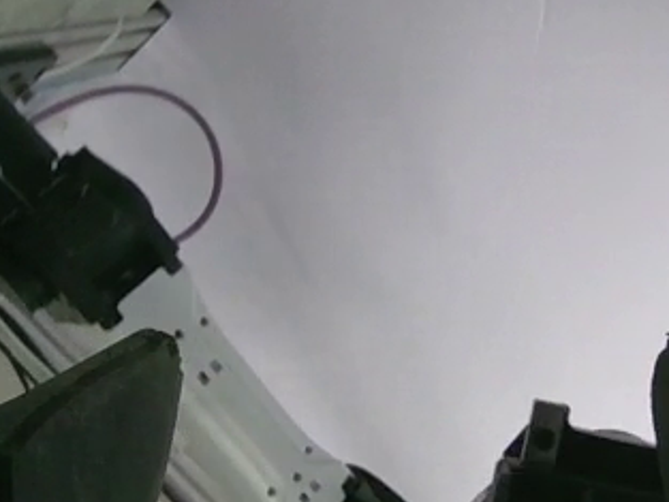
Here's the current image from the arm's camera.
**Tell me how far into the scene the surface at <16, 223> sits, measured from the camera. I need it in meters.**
0.514 meters

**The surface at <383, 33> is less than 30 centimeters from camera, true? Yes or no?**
No

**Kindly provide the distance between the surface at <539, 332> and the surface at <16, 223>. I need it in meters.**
0.478 meters

